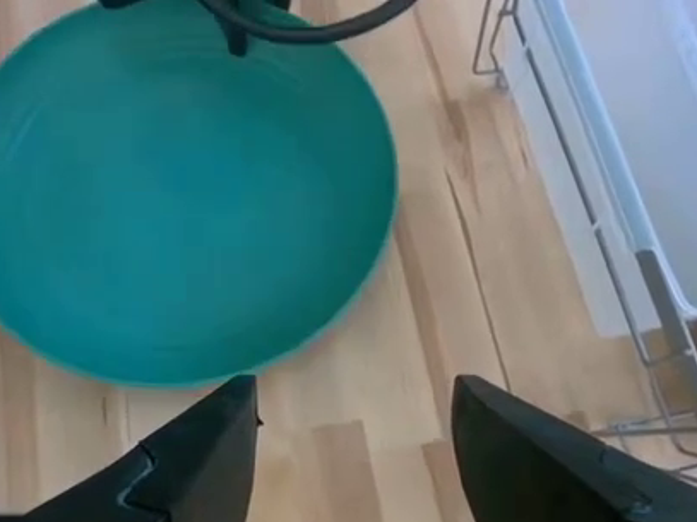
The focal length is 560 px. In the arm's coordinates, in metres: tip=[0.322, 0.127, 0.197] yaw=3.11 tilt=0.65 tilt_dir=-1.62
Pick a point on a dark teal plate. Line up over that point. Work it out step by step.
Dark teal plate: pixel (173, 177)
Spot straight below the gripper: (334, 445)
Error right in the picture ~ -0.099 m
Error up in the picture ~ 0.159 m
Picture right, in the arm's axes = (cos(yaw), sin(yaw)) = (cos(3.11), sin(3.11)) = (-1.000, 0.032)
Picture up, in the arm's axes = (-sin(yaw), cos(yaw)) = (-0.032, -1.000)
Move = error right * picture right + error up * picture up = -0.099 * (-1.000, 0.032) + 0.159 * (-0.032, -1.000) = (0.094, -0.162) m
New position = tip + move = (0.322, 0.127) + (0.094, -0.162) = (0.416, -0.035) m
Distance to move = sqrt(0.094**2 + (-0.162)**2) = 0.187 m
Lined up before the move (within 0.02 m)? 0.187 >= 0.02, so no
